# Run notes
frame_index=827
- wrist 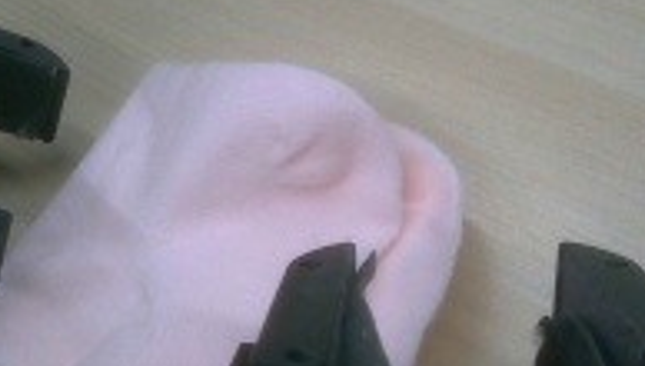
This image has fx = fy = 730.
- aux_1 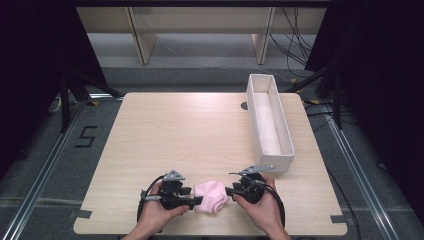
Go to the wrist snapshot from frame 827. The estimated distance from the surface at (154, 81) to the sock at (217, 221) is 5.2 cm.
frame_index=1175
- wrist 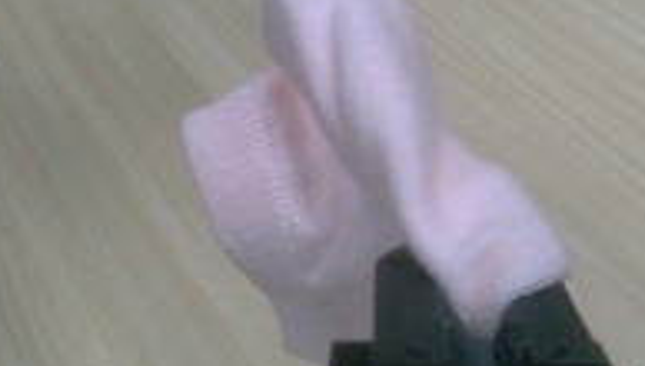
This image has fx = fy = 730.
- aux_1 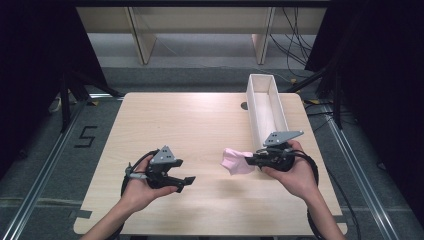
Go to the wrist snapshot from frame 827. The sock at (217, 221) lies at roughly 14.0 cm from the camera.
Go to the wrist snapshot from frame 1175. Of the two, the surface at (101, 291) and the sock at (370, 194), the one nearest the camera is the sock at (370, 194).
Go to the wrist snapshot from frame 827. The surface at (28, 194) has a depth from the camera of 20.3 cm.
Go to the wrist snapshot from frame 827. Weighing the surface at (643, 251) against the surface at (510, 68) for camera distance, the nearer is the surface at (643, 251).
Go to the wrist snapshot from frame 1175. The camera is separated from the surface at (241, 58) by 36.9 cm.
